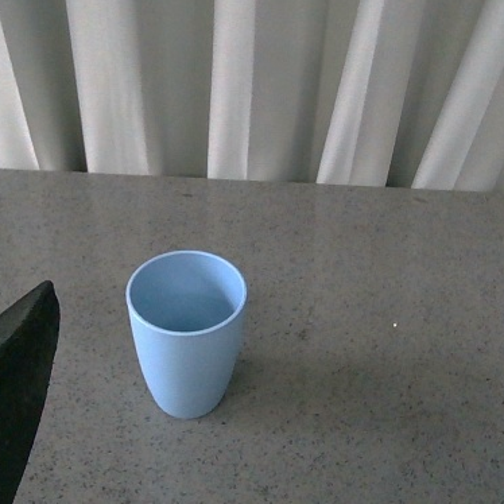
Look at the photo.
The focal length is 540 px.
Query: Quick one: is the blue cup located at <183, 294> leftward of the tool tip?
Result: Yes
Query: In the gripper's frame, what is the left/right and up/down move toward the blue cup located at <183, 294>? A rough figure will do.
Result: In the gripper's own frame, pointing the fingers straight at the blue cup located at <183, 294> calls for a shift of 0.04 m to the left and 0.20 m down.
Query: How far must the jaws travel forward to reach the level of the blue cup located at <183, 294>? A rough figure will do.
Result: Depth-wise, along the approach, the blue cup located at <183, 294> lies in front of the fingers by 0.23 m.
